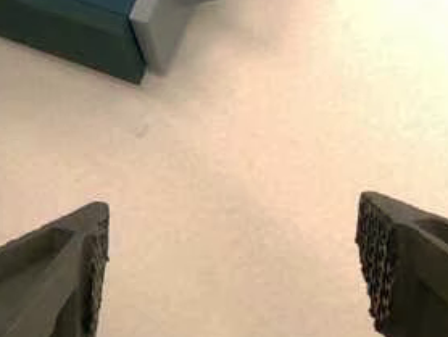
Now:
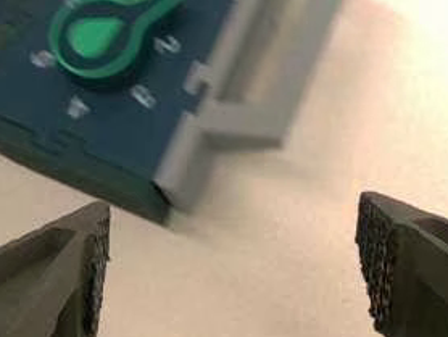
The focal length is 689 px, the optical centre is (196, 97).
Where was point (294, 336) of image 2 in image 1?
[337, 327]
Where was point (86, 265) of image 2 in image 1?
on the gripper
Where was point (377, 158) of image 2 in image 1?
out of view
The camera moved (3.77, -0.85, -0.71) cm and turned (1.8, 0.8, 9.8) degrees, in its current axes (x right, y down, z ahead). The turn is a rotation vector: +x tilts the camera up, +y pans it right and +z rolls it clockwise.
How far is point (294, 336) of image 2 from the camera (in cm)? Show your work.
Match in image 1: (337, 327)
Lens distortion: small
Without the rotation = (337, 327) rotated by (-1.8, -0.8, -9.8) degrees = (368, 324)
Shift in x = 368 - 294 = 74 px
Pixels from centre = 368 - 196 = 172 px
Depth = (focal length · move right - pixels from centre · move ahead) / shift = (689 · 3.77 - 172 · (-0.71)) / 74 = (2597.53 - (-122.12)) / 74 = 2719.65 / 74 = 36.8 cm
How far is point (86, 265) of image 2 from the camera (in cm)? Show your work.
Match in image 1: it moves with the camera, so can't triangulate
Depth by eye ≈ 11.9 cm
